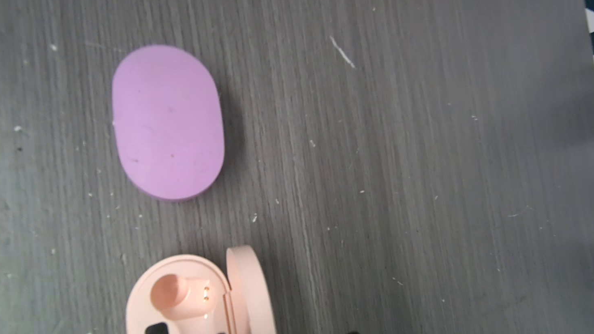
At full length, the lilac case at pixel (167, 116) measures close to 6.0 centimetres.
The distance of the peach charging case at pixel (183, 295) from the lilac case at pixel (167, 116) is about 6.9 centimetres.
